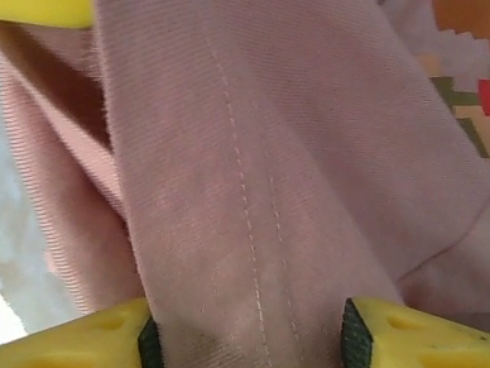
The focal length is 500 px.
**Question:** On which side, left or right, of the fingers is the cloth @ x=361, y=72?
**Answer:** Right

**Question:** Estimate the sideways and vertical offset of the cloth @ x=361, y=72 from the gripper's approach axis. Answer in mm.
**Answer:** Right by 26 millimetres, up by 33 millimetres

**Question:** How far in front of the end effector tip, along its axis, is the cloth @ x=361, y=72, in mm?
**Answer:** 47 millimetres

